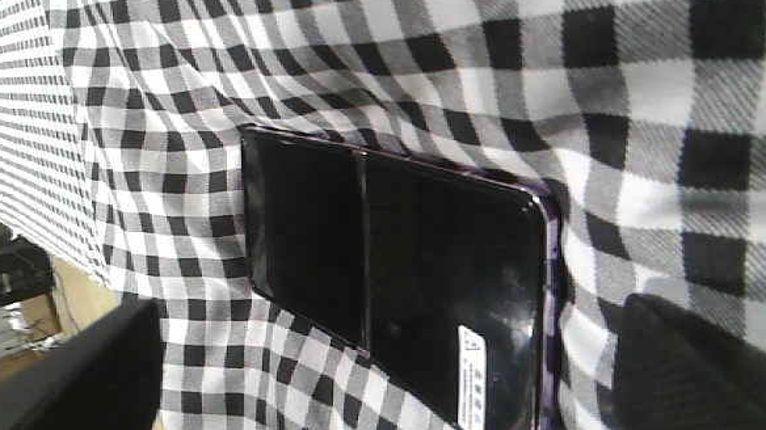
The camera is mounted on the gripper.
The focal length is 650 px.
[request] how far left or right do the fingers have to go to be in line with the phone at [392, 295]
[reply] 0.1 centimetres to the left.
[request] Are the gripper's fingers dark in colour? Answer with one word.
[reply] Yes
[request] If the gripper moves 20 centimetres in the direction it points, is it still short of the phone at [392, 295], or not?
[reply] No.
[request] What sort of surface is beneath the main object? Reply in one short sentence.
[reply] It is a wrinkled black and white checked cloth.
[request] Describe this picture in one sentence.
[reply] A dark, glossy phone with a line across its middle and a white sticker in one corner lies on rumpled black and white checked fabric, with dark gripper fingers at the lower edges.
